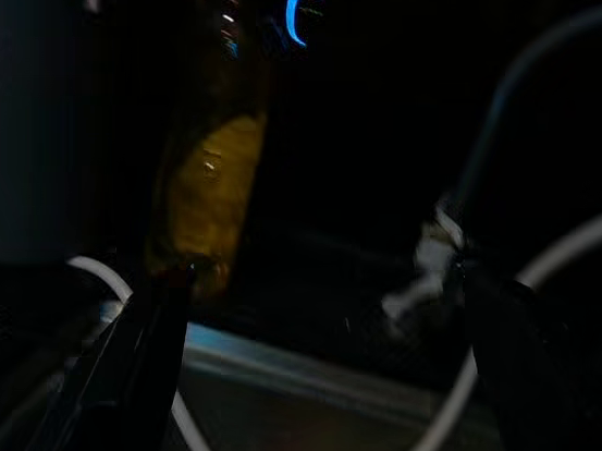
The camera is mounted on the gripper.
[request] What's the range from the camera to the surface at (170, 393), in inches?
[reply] 3.3 in
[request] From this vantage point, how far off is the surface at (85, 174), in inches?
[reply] 12.9 in
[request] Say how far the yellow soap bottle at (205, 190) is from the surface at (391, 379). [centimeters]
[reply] 21.4 cm
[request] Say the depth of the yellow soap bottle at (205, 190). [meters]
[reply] 0.359 m
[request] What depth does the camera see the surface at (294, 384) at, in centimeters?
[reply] 34.2 cm
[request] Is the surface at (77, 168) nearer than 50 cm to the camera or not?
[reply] yes
